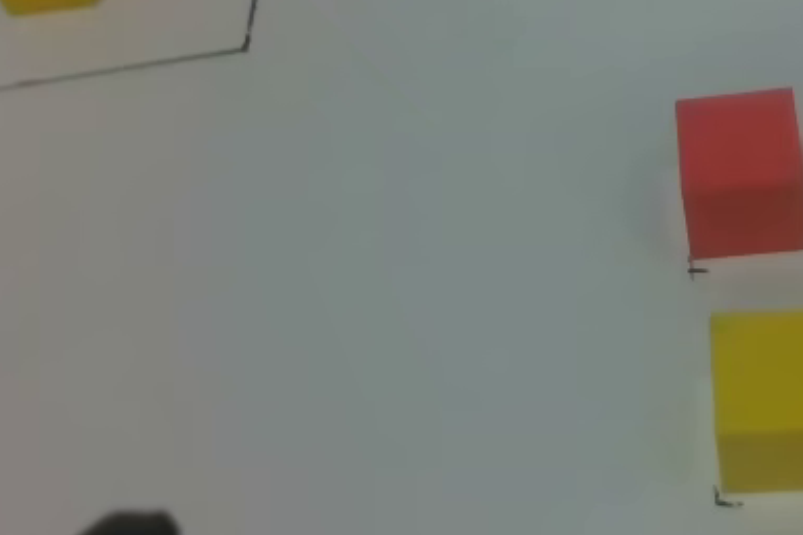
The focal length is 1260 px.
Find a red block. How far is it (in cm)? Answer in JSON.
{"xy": [741, 160], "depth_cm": 41.0}
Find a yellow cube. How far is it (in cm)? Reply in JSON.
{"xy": [783, 374], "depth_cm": 36.1}
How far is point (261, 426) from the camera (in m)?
0.422
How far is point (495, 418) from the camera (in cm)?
40.8
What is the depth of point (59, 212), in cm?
50.2
